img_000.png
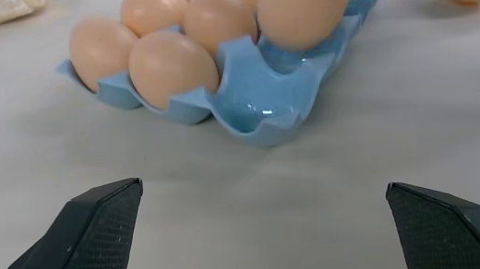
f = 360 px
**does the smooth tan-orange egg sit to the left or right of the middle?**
Left.

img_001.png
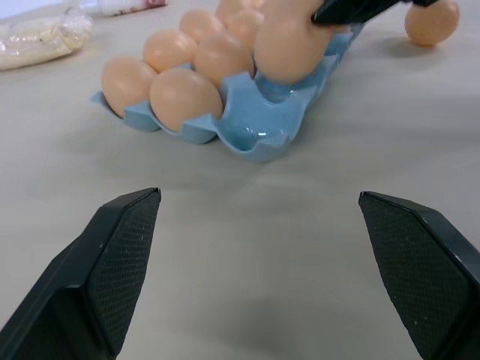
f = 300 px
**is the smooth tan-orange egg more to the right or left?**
Left.

